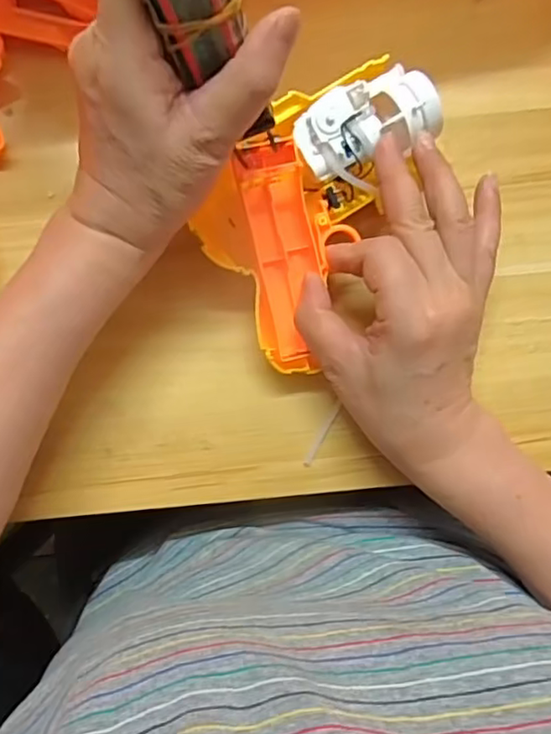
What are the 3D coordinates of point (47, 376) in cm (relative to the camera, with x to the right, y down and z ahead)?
(-10.4, 0.5, 26.3)

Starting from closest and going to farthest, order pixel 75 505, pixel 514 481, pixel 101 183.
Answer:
pixel 101 183
pixel 514 481
pixel 75 505

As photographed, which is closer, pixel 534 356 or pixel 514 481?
pixel 514 481

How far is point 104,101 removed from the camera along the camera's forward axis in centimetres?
23.7

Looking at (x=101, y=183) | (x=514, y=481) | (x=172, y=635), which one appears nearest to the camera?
(x=172, y=635)

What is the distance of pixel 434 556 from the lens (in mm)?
315

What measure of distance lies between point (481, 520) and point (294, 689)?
0.479ft

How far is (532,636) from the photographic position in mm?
222

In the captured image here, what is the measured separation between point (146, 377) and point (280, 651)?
171mm

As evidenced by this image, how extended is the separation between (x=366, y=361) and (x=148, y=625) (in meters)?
0.156

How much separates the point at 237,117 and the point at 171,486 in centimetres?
19.2

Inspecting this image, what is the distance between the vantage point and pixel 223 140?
0.254 m

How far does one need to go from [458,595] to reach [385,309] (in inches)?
5.13

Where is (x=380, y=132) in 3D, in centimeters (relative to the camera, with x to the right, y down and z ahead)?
(5.1, -11.5, 30.9)

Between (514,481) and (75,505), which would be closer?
(514,481)

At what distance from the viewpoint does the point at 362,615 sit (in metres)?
0.243

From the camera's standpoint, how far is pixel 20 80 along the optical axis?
33.6 cm

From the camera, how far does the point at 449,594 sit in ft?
0.850

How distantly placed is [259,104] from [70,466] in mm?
211

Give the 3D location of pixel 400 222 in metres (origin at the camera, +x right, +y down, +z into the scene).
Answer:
(0.059, -0.067, 0.295)

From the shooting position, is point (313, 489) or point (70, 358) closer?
point (70, 358)

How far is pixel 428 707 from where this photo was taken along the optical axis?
7.79 inches

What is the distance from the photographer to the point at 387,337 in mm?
279
